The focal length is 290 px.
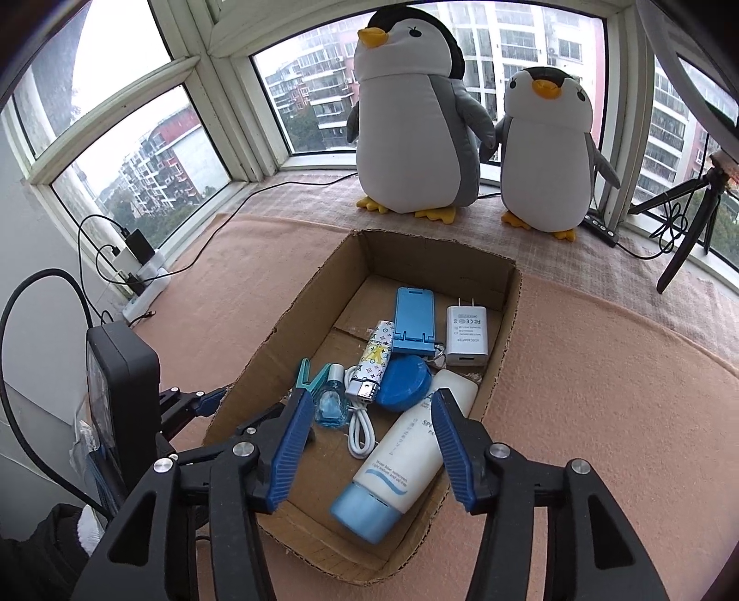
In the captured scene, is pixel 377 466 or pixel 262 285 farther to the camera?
pixel 262 285

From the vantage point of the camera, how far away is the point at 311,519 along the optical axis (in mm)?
185

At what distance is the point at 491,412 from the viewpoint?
212 millimetres

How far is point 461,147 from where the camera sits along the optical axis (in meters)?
0.292

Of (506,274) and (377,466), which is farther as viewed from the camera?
(506,274)

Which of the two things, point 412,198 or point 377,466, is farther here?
point 412,198

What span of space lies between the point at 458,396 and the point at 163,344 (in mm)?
409

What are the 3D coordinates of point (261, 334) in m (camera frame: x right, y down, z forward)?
(-0.127, 0.016, 0.314)

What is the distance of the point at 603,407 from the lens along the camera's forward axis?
0.596 feet

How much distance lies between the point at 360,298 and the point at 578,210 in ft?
0.938

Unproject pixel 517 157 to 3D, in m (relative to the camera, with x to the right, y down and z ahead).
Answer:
(0.170, -0.189, 0.257)

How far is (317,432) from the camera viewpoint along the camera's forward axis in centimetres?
22.8

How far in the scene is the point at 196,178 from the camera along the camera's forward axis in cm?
50.9

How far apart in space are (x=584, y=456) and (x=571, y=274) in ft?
0.666

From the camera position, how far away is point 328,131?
49.8cm

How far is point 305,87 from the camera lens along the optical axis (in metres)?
0.418

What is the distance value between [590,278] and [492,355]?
7.09 inches
